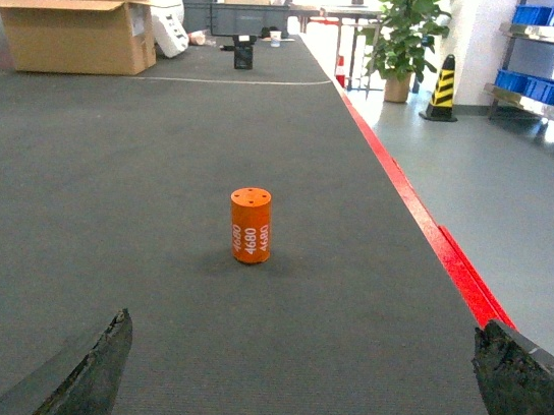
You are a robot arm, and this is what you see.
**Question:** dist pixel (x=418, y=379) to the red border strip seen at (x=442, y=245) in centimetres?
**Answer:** 23.4

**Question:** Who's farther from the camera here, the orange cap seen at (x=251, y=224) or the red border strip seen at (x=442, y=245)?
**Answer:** red border strip

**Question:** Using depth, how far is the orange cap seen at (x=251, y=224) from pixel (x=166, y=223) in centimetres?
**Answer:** 16.4

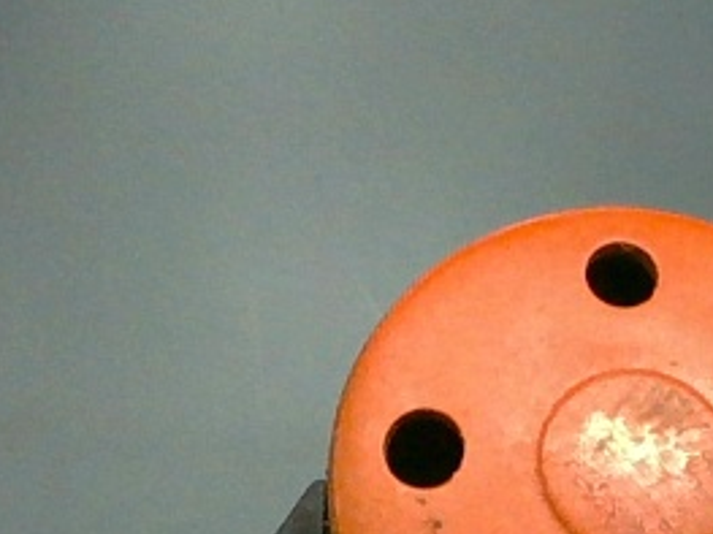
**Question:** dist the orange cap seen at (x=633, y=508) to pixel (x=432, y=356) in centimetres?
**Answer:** 1.7

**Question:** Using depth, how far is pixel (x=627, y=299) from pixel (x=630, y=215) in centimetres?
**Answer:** 0.6

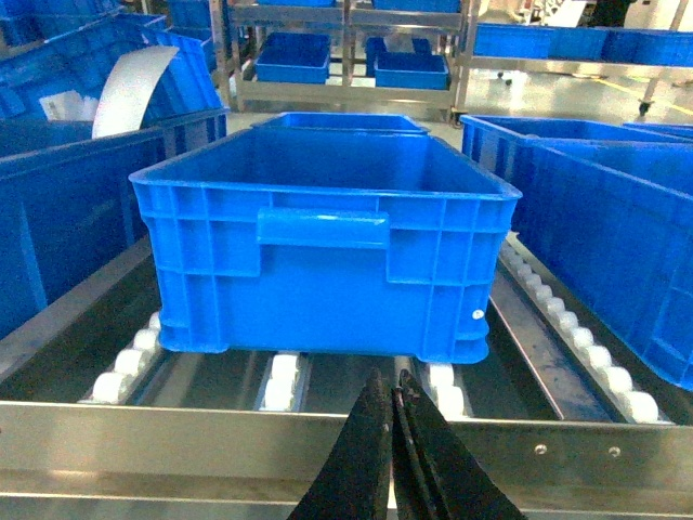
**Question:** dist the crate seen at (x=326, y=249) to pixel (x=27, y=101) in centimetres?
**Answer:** 70.8

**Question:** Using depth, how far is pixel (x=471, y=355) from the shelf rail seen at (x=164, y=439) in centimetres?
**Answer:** 26.6

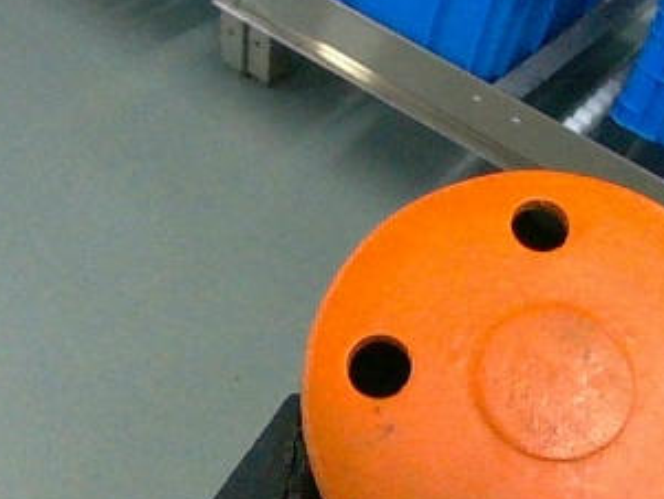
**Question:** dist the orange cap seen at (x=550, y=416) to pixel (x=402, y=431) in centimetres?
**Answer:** 1.2

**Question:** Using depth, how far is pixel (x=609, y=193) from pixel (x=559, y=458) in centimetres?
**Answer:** 2.5

